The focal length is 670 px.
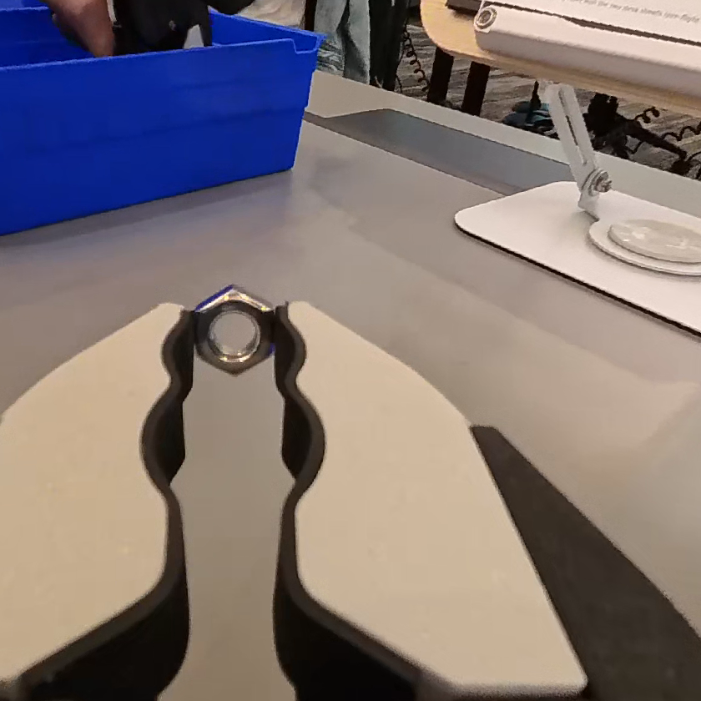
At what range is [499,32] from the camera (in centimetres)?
38.9

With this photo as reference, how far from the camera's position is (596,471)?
0.952 ft

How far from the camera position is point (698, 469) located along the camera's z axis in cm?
30.1

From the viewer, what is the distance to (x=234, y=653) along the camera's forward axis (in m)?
0.194

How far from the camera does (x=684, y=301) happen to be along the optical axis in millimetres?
424

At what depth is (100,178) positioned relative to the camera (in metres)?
0.428

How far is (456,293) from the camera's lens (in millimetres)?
408

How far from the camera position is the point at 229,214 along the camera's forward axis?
0.471m

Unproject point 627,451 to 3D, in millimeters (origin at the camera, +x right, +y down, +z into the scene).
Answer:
(110, 43, 304)

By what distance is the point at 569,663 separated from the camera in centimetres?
6.9
